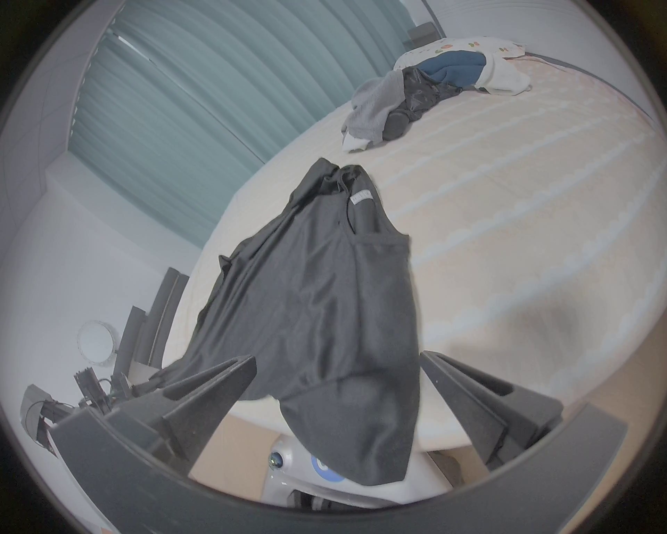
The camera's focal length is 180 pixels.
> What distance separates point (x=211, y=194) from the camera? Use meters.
1.610 m
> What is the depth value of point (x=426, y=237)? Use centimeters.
18.3 cm
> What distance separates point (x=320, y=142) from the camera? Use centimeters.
61.6 cm
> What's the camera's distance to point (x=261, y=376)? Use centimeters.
20.9 cm
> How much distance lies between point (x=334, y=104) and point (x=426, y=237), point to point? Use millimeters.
1534 mm
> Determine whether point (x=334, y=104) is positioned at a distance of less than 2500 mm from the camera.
yes
